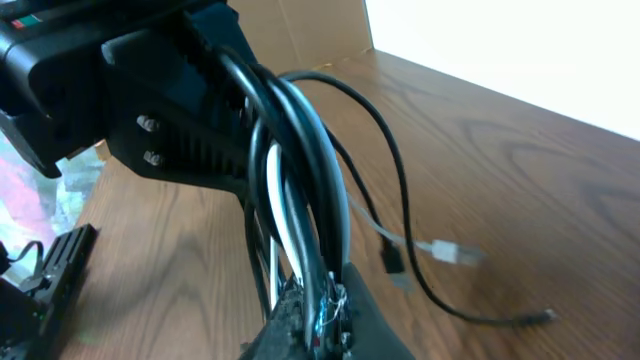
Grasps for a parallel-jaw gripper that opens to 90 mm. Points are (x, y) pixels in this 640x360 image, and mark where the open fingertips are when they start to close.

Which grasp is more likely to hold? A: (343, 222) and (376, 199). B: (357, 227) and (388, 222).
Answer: B

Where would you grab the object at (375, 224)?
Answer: [[368, 233], [385, 222]]

